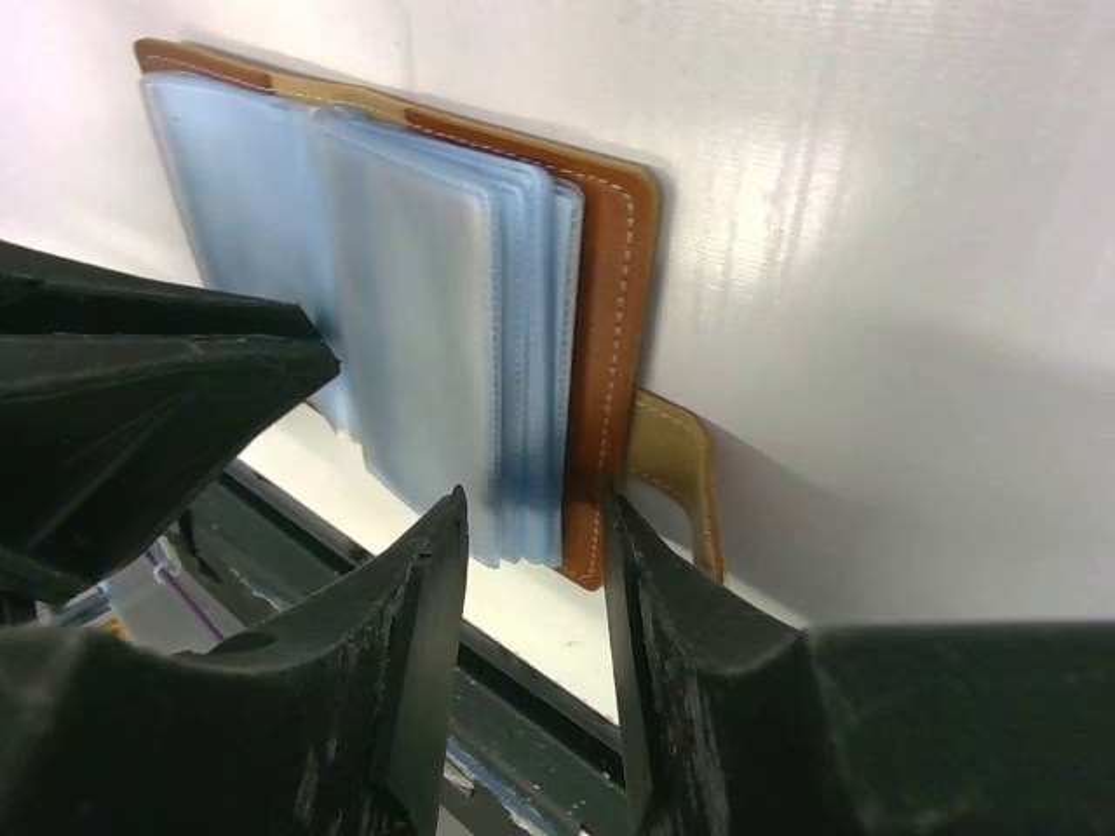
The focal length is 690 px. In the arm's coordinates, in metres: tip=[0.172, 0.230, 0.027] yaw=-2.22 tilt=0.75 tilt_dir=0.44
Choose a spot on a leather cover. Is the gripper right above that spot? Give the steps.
Leather cover: at (621, 192)
Going straight down, the gripper lands at: (543, 504)
Gap right in the picture ≈ 0.014 m
Gap up in the picture ≈ 0.068 m
Picture right, in the arm's axes = (cos(yaw), sin(yaw)) = (cos(-2.22), sin(-2.22)) = (-0.605, -0.797)
Picture up, in the arm's axes = (-sin(yaw), cos(yaw)) = (0.797, -0.605)
Move = gap right * picture right + gap up * picture up = 0.014 * (-0.605, -0.797) + 0.068 * (0.797, -0.605) = (0.046, -0.052) m
New position = tip + move = (0.172, 0.230) + (0.046, -0.052) = (0.218, 0.178) m
Length of the move = sqrt(0.046^2 + (-0.052)^2) = 0.069 m
Lined up (within 0.02 m)? 0.069 >= 0.02, so no
